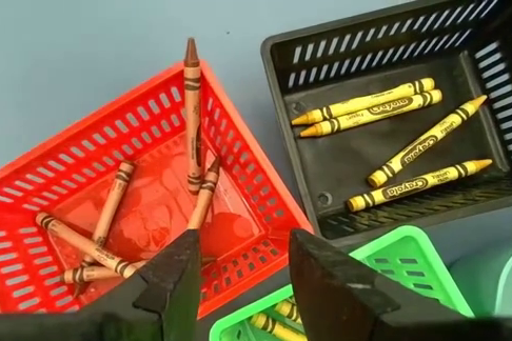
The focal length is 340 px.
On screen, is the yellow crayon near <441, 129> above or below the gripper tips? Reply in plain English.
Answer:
The yellow crayon near <441, 129> appears above the gripper tips in the picture.
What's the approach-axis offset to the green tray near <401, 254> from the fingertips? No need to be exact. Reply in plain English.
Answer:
Roughly 6cm ahead of the tips.
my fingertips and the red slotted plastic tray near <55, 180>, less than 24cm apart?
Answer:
yes
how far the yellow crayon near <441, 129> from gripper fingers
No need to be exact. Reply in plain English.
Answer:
Approximately 17cm.
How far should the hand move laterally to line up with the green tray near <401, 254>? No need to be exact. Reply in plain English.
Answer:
9cm right or so.
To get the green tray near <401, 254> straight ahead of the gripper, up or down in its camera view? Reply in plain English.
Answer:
Nudge it down.
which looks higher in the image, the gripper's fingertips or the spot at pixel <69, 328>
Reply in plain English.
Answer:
In the image, the gripper's fingertips appear higher than the spot at pixel <69, 328>.
